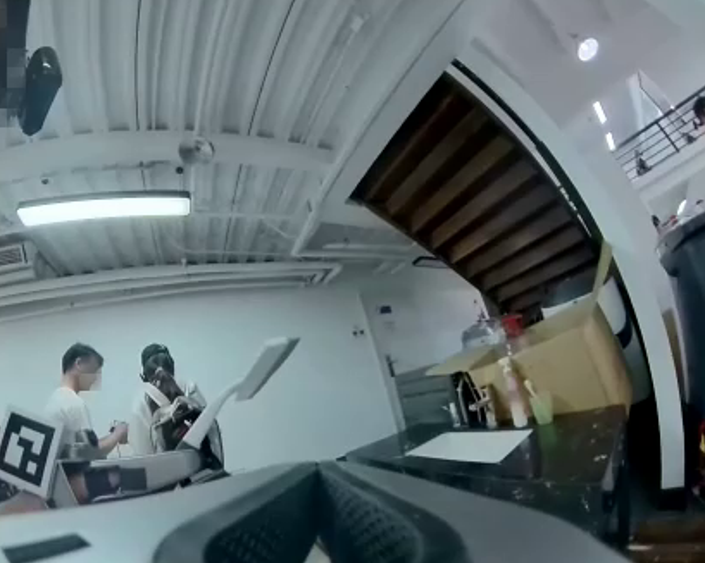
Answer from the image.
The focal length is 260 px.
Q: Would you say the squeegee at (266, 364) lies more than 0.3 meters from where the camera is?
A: Nope.
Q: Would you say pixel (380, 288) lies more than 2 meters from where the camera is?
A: Yep.
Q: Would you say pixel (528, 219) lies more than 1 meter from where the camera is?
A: Yep.
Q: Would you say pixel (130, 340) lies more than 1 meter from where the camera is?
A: Yep.
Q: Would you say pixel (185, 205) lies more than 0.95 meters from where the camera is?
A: Yep.
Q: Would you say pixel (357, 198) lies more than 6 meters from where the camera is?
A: Nope.
